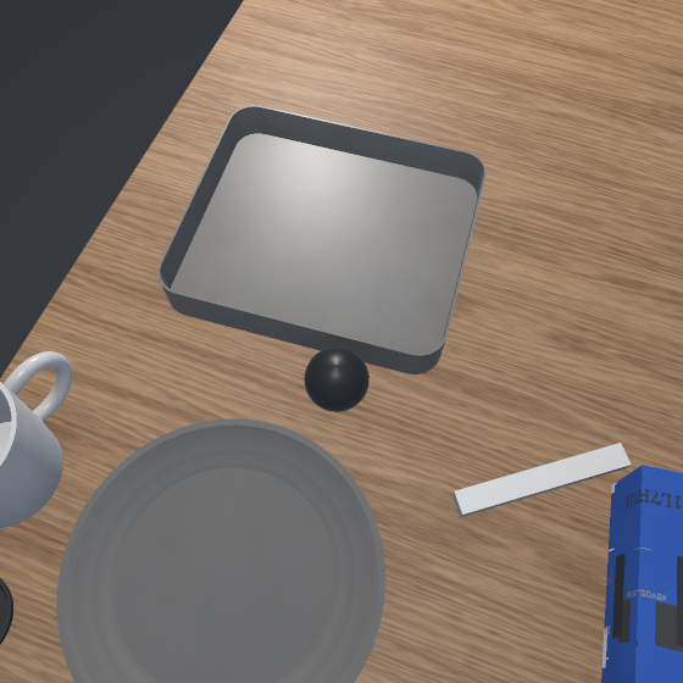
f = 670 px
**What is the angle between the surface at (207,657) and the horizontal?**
0°

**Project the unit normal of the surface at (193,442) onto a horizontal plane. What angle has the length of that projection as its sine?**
25°

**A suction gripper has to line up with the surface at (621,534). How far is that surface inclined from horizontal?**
90°

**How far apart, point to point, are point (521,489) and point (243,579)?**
0.18 m

